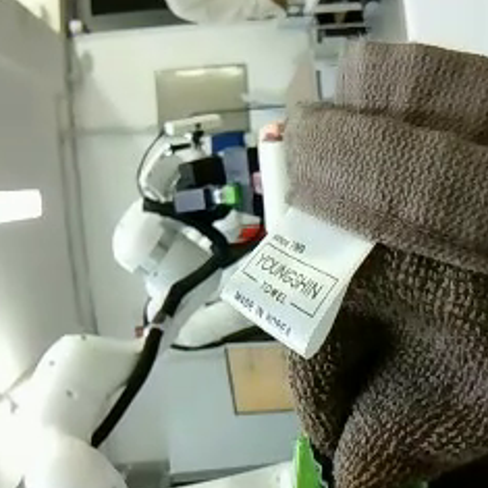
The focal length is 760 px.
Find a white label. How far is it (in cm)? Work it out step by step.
Location: (285, 287)
Edge pixels: (265, 328), (321, 220)
Apparent span = √((321 − 265)² + (328 − 220)²) = 122 px
Actual span ≈ 2.0 cm
Distance = focal length × actual span ÷ apparent span = 760 × 2.0 ÷ 122 = 12.5 cm
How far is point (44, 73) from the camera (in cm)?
530.5
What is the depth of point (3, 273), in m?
4.091
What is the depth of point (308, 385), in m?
0.125
